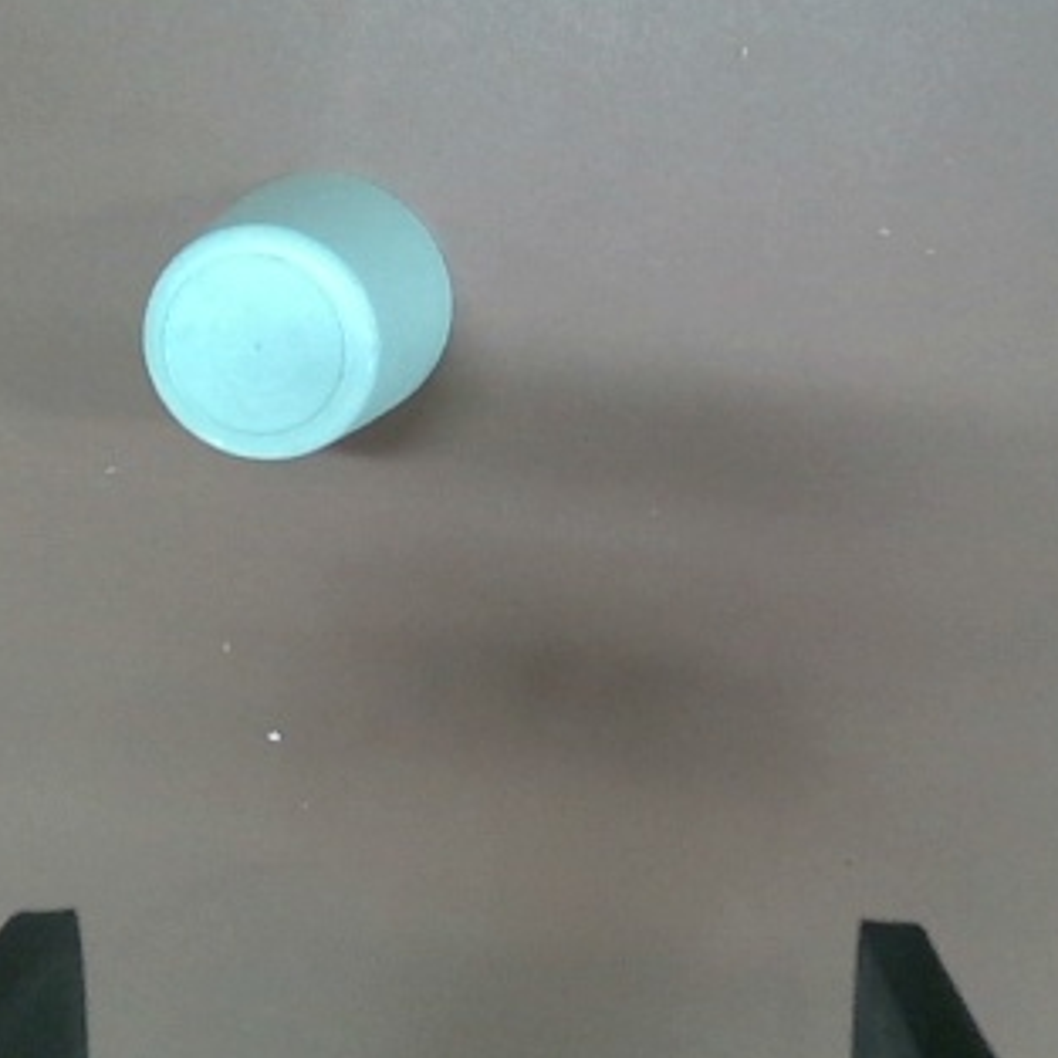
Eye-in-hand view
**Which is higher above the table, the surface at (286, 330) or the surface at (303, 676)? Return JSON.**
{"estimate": "surface at (286, 330)"}

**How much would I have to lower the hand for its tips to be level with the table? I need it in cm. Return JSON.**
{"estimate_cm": 24.4}

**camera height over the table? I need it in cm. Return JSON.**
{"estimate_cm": 38.6}

